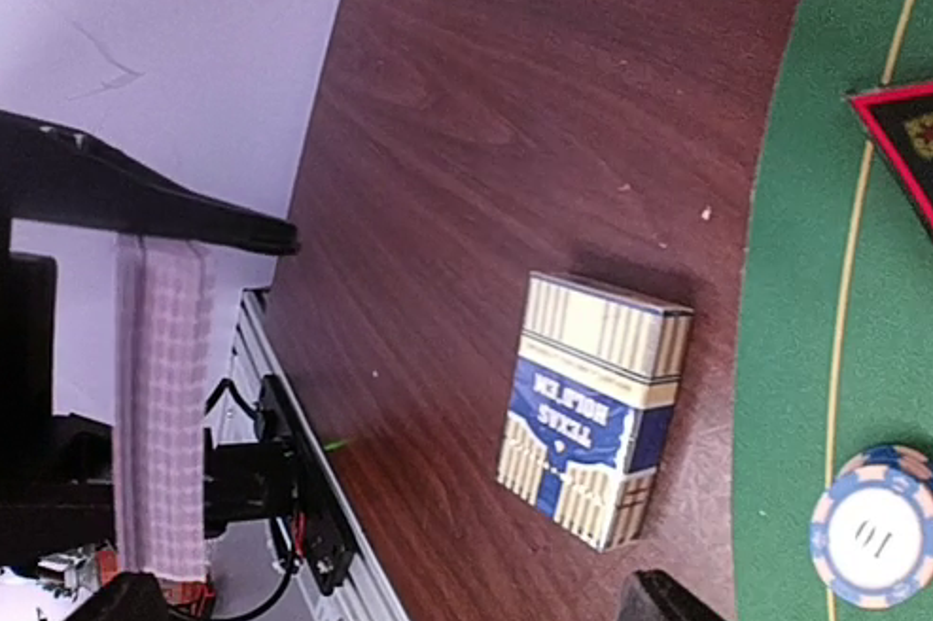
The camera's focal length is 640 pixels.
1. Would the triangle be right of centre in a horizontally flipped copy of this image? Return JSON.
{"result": "no"}
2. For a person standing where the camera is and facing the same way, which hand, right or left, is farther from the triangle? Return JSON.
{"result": "left"}
